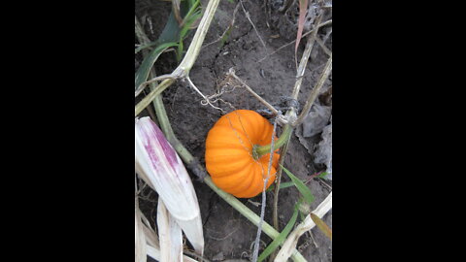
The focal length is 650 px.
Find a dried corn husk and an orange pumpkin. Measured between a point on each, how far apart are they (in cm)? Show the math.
Dried corn husk: pixel (168, 180), depth ≈ 62.5 cm
Orange pumpkin: pixel (240, 153), depth ≈ 66.6 cm
Offset in the image plane ≈ 7.4 cm
Depth offset = 66.6 − 62.5 = 4.1 cm
Distance = √(offset in the image plane² + depth offset²) = √(7.4² + 4.1²) = 8.5 cm
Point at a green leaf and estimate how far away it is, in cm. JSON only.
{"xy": [149, 63], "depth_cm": 63.9}
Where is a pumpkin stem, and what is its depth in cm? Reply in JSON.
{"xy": [276, 146], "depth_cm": 65.6}
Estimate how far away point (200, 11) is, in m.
0.659
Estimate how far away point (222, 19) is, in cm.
71.8
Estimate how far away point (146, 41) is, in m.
0.671
